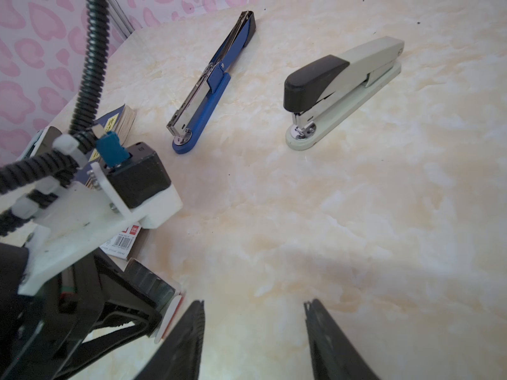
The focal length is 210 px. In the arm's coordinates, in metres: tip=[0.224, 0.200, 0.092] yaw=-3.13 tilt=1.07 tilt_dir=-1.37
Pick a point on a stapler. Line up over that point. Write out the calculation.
Stapler: pixel (328, 89)
Spot straight below the gripper: (288, 321)
Gap right in the image ≈ 0.065 m
Gap up in the image ≈ 0.176 m
Image right, in the arm's axes = (cos(yaw), sin(yaw)) = (cos(-3.13), sin(-3.13)) = (-1.000, -0.012)
Image up, in the arm's axes = (-sin(yaw), cos(yaw)) = (0.012, -1.000)
Move = gap right × image right + gap up × image up = 0.065 × (-1.000, -0.012) + 0.176 × (0.012, -1.000) = (-0.063, -0.177) m
New position = tip + move = (0.224, 0.200) + (-0.063, -0.177) = (0.161, 0.023) m
Distance to move = √((-0.063)² + (-0.177)²) = 0.188 m
Lined up before moving (within 0.02 m)? 0.188 ≥ 0.02, so no
